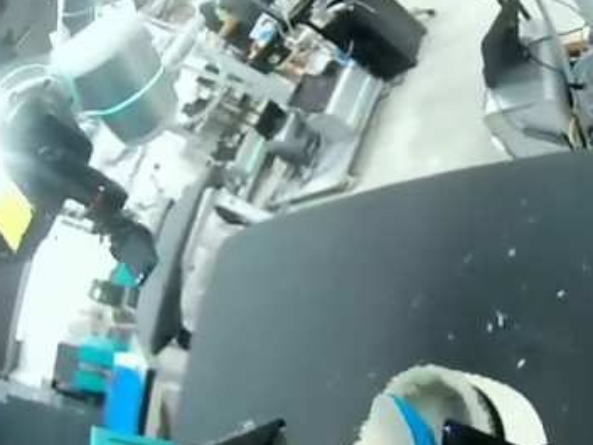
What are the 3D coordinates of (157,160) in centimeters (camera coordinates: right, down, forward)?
(-177.2, -83.8, 427.2)

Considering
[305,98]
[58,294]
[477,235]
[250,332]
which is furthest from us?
[58,294]

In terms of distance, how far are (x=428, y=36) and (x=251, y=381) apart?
7.481 ft

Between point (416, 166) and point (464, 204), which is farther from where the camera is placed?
point (416, 166)

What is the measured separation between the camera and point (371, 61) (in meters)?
1.975

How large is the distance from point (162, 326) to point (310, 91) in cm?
139.1

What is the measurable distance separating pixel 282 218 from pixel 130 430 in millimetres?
1174

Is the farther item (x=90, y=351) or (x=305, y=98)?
(x=305, y=98)

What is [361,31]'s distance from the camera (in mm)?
1812

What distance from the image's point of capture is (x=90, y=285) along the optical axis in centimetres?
467.1

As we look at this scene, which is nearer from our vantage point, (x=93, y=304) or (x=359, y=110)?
(x=359, y=110)

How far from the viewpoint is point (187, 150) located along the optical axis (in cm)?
416.6

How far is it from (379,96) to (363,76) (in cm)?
16.7

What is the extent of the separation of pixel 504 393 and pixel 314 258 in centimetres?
23.9

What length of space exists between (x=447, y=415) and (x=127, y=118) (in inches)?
16.88

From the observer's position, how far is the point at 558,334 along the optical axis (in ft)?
0.404

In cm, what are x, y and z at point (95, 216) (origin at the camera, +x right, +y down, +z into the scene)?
(-15.2, -1.2, 23.9)

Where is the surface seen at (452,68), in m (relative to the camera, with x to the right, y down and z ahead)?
(0.735, -0.829, 1.585)

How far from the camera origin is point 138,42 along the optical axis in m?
0.330

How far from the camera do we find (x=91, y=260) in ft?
15.361

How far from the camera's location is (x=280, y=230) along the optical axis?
444mm

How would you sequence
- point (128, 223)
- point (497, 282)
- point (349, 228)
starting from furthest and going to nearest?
point (349, 228), point (128, 223), point (497, 282)

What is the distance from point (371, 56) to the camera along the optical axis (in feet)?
6.372
